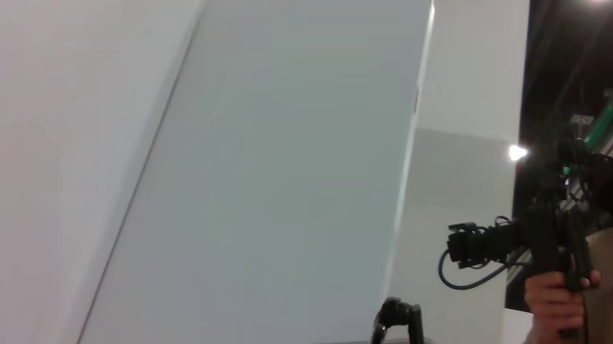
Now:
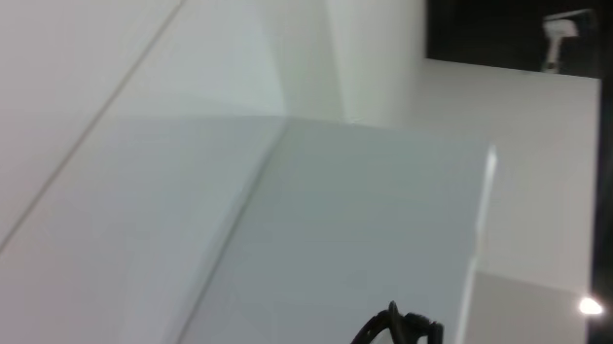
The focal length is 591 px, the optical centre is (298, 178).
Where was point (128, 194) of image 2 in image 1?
[50, 69]
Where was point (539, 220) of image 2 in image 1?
[473, 72]
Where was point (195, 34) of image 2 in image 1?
out of view
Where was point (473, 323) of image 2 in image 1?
[410, 176]
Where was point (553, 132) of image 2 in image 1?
out of view
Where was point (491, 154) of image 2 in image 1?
[432, 5]
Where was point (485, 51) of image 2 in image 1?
out of view
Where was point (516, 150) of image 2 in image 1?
[452, 1]
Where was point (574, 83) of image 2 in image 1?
out of view
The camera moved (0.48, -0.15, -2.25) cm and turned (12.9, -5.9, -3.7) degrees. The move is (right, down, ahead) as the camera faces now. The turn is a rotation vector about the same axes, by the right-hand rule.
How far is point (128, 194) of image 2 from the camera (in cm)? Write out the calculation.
In image 1: (50, 69)
Lens distortion: small
Without the rotation = (50, 69) rotated by (-12.9, 5.9, 3.7) degrees = (126, 192)
Disparity in x = 126 - 128 = -2 px, too small to triangulate
Depth: about 73.2 cm
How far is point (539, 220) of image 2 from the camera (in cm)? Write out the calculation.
In image 1: (473, 72)
Lens distortion: small
Without the rotation = (473, 72) rotated by (-12.9, 5.9, 3.7) degrees = (541, 219)
Disparity in x = 541 - 539 = 2 px, too small to triangulate
Depth: about 207.4 cm
